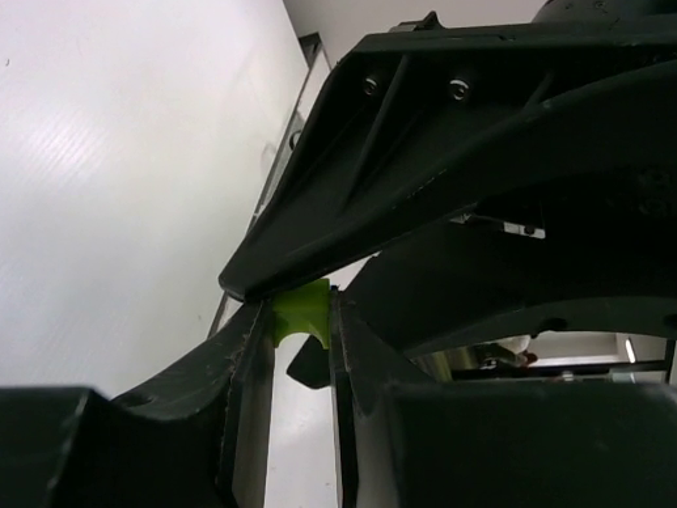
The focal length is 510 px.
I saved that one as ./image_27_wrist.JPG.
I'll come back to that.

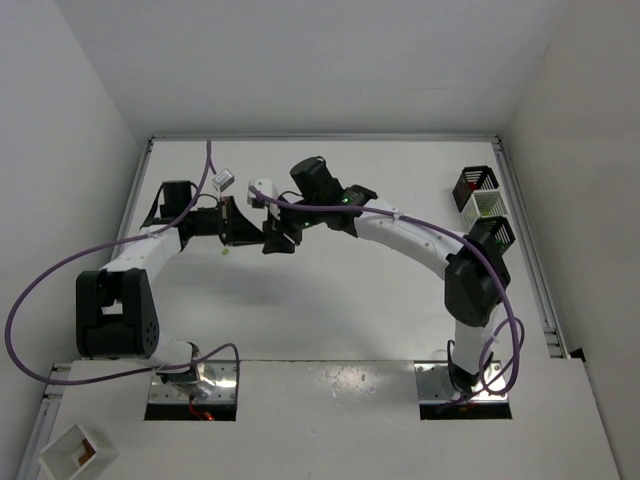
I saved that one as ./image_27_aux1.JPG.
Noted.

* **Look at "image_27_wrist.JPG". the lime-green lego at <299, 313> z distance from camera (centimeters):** 13.7
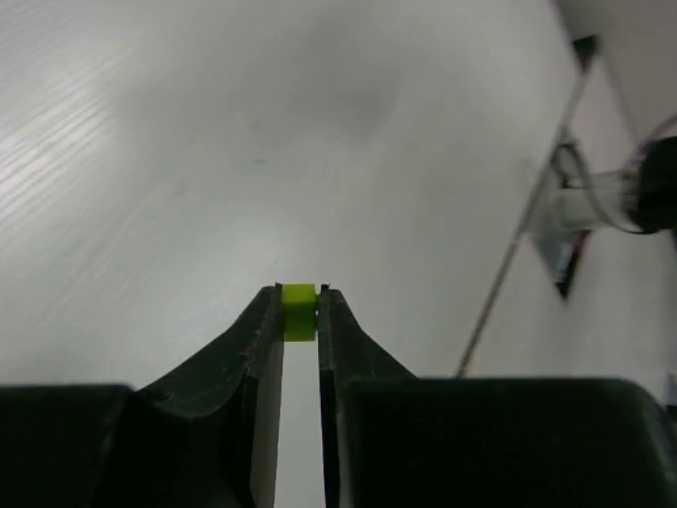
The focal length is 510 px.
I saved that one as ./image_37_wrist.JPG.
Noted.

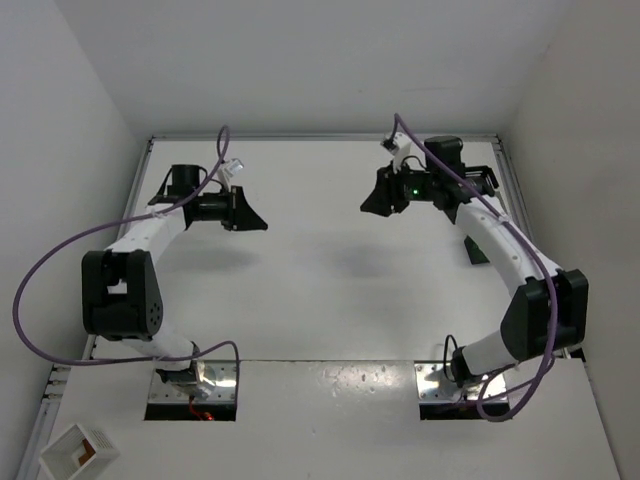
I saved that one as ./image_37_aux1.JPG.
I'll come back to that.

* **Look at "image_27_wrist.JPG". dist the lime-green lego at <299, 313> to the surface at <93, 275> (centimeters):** 25.1
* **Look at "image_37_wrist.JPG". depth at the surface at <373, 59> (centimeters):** 41.7
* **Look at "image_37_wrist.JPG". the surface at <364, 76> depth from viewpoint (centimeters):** 40.7
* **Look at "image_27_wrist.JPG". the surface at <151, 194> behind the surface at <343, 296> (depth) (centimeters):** 26.5
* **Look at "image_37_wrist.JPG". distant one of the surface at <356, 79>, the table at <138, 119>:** surface at <356, 79>
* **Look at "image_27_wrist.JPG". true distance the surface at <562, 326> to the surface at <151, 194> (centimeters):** 33.4
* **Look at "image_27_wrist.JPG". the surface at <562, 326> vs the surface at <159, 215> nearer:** surface at <562, 326>
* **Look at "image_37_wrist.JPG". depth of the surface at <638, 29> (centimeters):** 73.7
